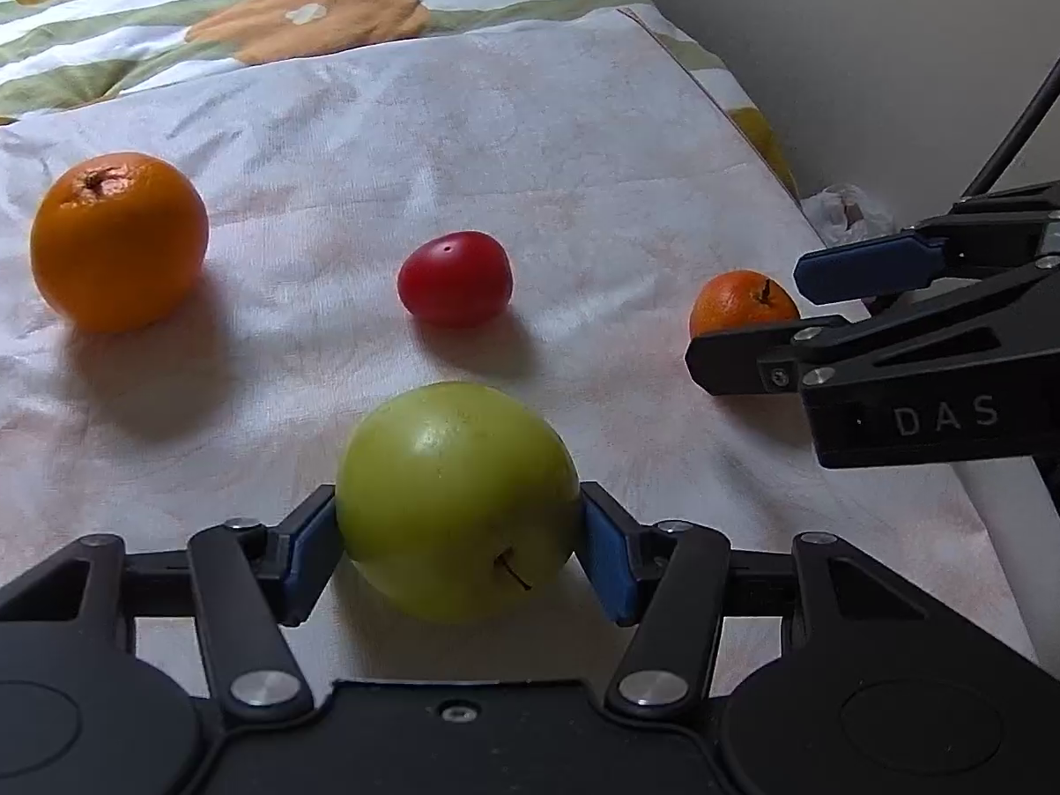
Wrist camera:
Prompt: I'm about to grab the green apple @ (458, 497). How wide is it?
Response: roughly 5cm

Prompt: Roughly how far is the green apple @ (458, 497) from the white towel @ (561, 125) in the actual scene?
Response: roughly 21cm

